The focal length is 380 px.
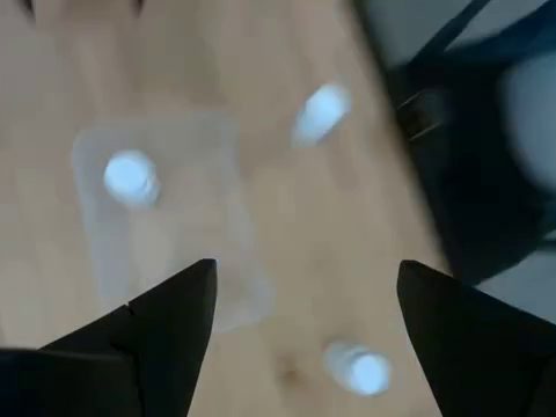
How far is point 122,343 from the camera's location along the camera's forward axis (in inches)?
2.35

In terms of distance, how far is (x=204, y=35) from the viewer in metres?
0.450

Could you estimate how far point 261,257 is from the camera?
1.382ft

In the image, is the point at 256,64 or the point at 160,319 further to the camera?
the point at 256,64

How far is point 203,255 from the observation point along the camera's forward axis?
1.335 ft

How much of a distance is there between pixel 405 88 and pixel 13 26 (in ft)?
1.548

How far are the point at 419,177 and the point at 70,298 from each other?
0.429 m

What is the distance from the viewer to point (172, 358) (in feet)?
0.242

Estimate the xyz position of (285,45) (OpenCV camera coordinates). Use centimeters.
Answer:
(0.9, -20.4, 47.1)

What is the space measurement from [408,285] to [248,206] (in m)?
0.336

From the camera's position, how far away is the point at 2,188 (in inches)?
14.62

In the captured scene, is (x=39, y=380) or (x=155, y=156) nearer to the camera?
(x=39, y=380)

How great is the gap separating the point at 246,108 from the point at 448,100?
27.6 centimetres

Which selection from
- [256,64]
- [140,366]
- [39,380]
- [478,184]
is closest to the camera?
[39,380]

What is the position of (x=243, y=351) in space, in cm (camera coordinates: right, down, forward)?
(-3.7, 15.4, 40.0)

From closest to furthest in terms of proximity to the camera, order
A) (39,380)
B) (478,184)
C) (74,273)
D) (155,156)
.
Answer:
(39,380) → (74,273) → (155,156) → (478,184)

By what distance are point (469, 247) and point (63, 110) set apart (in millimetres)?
511

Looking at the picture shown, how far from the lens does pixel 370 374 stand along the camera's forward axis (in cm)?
35.9

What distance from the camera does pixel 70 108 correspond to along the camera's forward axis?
0.400 m

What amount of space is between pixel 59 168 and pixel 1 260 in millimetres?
108

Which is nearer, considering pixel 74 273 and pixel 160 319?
pixel 160 319

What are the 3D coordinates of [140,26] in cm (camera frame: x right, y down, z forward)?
(-16.2, -21.6, 43.4)

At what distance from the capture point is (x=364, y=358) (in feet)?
1.178
